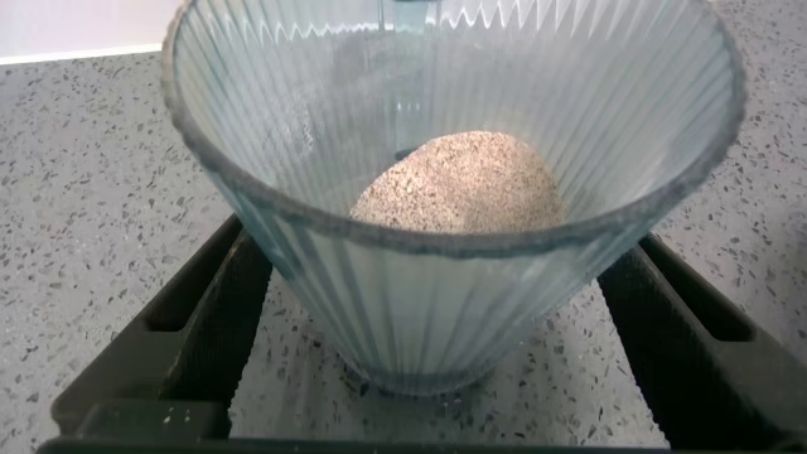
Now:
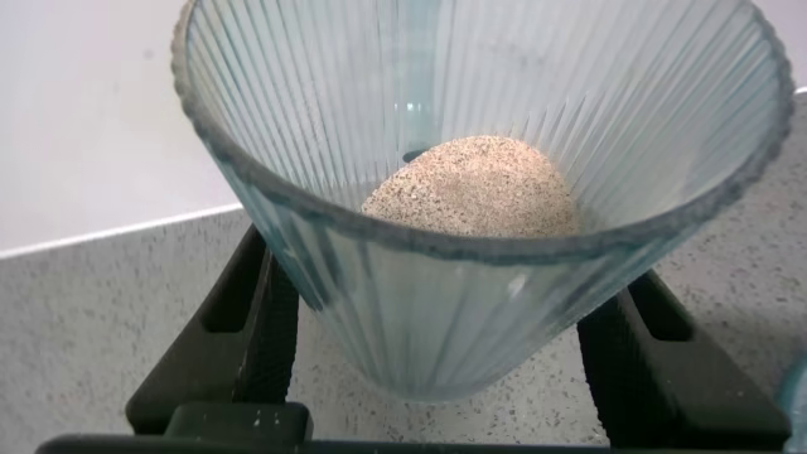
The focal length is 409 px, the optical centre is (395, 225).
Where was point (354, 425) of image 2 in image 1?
[281, 364]
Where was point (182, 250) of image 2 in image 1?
[31, 98]
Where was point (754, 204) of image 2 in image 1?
out of view
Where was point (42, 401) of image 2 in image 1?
out of view
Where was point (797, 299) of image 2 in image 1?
out of view
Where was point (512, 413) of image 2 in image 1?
[560, 350]
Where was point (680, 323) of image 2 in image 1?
on the gripper
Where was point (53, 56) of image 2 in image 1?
out of view
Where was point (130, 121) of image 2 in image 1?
out of view
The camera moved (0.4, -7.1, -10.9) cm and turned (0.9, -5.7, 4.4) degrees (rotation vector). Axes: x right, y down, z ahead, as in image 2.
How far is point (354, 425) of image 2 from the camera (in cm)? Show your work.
Same point in image 1: (281, 364)
Lens distortion: small
Corrected for the turn = (281, 364) rotated by (-0.9, 5.7, -4.4) degrees = (334, 375)
Disparity in y = 375 - 425 = -50 px
Pixels from centre = 375 - 225 = 150 px
Depth = (focal length × move down - pixels from centre × move ahead) / disparity = (409 × (-7.1) - 150 × (-10.9)) / (-50) = (-2903.9 - (-1635)) / (-50) = -1268.9 / (-50) = 25.4 cm
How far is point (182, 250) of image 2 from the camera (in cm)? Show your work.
Same point in image 1: (31, 98)
Lens distortion: small
Corrected for the turn = (31, 98) rotated by (-0.9, 5.7, -4.4) degrees = (92, 139)
Disparity in y = 139 - 250 = -111 px
Pixels from centre = 139 - 225 = -86 px
Depth = (focal length × move down - pixels from centre × move ahead) / disparity = (409 × (-7.1) - (-86) × (-10.9)) / (-111) = (-2903.9 - 937.4) / (-111) = -3841.3 / (-111) = 34.6 cm
